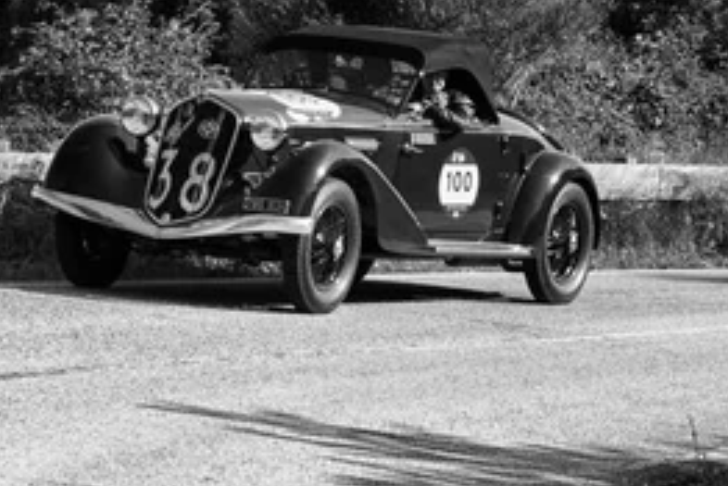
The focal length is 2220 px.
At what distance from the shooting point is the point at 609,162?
67.0 feet

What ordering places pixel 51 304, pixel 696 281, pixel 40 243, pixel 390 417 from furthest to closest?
pixel 696 281, pixel 40 243, pixel 51 304, pixel 390 417

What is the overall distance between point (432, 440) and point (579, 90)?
51.1 ft

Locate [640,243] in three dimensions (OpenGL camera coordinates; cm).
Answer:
(252, 0, -2059)

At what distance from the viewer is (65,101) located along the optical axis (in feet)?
59.7

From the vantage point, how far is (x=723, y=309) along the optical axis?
1590 centimetres

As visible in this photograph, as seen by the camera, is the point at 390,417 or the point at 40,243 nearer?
the point at 390,417

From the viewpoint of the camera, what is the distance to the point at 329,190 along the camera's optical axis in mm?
13379

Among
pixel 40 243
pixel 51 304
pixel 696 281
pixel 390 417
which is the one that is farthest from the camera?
pixel 696 281

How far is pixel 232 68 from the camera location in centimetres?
2113

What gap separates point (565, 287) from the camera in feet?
51.5

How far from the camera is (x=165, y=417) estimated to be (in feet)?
30.6

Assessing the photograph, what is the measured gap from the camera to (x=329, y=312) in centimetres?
1358

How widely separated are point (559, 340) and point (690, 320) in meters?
1.92

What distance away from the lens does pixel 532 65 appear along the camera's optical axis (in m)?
24.5

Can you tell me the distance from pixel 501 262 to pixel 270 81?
7.05 feet

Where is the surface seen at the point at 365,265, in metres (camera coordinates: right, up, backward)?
(0.01, -0.15, -15.35)

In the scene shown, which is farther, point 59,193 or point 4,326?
point 59,193

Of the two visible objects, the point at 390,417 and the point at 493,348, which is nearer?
the point at 390,417

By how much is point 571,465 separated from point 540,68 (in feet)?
51.1

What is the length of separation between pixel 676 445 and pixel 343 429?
1592 mm

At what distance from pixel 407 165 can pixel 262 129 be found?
4.07 feet

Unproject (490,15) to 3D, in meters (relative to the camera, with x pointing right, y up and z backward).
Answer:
(1.38, 2.50, -24.59)
